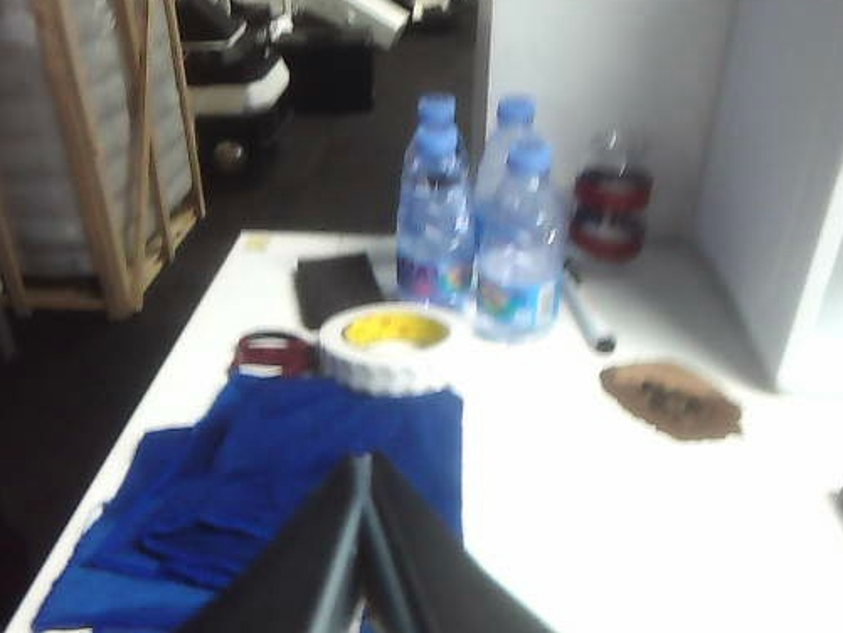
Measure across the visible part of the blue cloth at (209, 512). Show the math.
Actual span ≈ 26.6 cm
Endpoints: (61, 573), (461, 409)
Span in pixels = √((461 − 61)² + (573 − 409)²) = 432 px
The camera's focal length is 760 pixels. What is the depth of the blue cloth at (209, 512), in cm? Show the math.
Distance = focal length × actual span / span in pixels = 760 × 26.6 / 432 = 46.8 cm
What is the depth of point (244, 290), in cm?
70.1
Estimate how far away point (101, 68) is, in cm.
175.4
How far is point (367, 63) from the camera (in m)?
3.064
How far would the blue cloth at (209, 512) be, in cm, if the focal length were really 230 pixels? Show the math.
Distance = focal length × actual span / span in pixels = 230 × 26.6 / 432 = 14.2 cm
